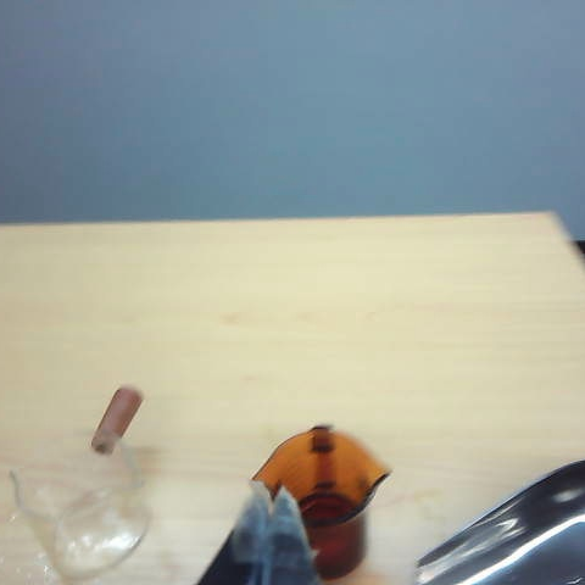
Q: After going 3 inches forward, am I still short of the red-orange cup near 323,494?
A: Yep.
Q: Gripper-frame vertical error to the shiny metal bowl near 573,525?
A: 17.4 centimetres down.
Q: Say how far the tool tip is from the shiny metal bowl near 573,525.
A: 25.4 centimetres.
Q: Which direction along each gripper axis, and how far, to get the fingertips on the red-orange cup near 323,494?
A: 0.5 centimetres right, 19.6 centimetres down, 15.8 centimetres forward.
